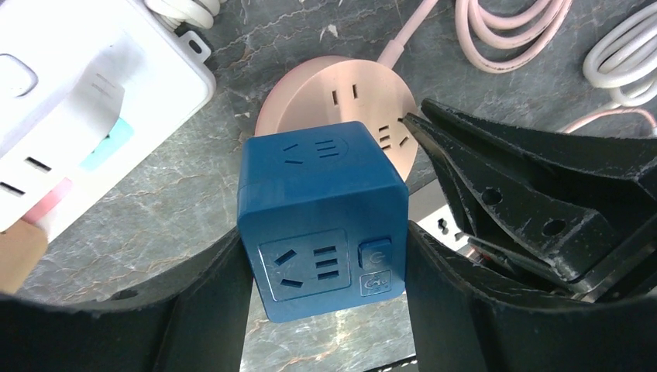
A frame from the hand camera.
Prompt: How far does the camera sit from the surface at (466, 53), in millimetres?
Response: 222 mm

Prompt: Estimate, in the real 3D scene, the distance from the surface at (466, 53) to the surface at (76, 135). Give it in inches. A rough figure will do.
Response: 9 in

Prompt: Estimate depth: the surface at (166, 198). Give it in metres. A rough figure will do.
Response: 0.22 m

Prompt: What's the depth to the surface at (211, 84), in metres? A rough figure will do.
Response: 0.17 m

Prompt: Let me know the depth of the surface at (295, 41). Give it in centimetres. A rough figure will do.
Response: 20 cm

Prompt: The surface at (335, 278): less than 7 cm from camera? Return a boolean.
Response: false

